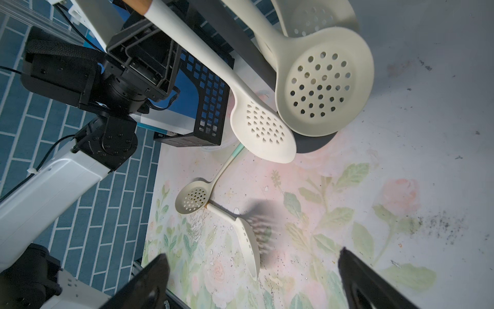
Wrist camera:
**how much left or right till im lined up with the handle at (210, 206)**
10.8 centimetres left

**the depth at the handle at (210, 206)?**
46.4 centimetres

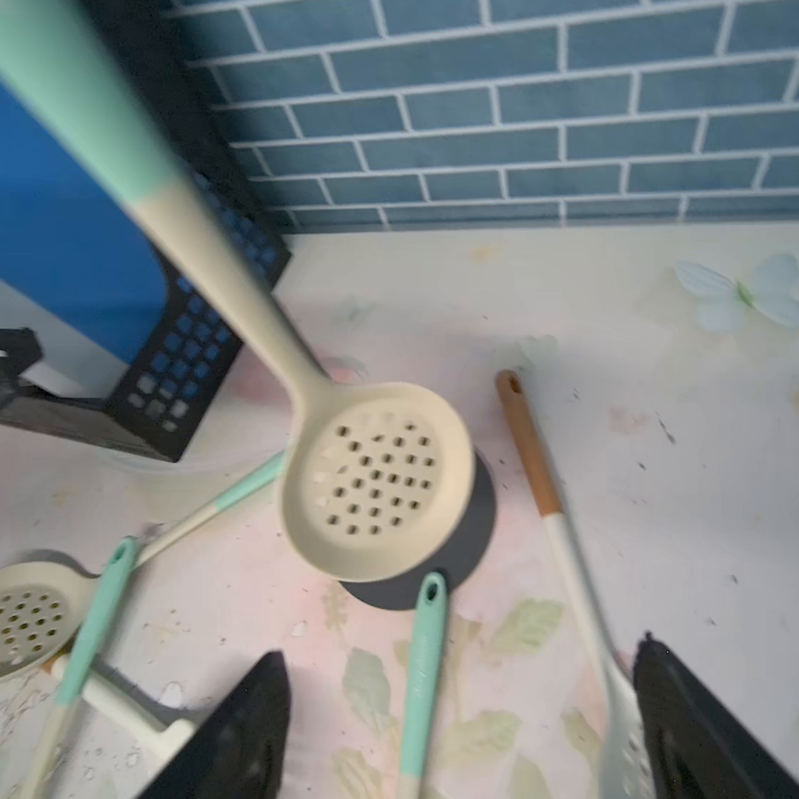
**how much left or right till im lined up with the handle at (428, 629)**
1.8 centimetres left

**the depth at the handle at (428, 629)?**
32.9 centimetres

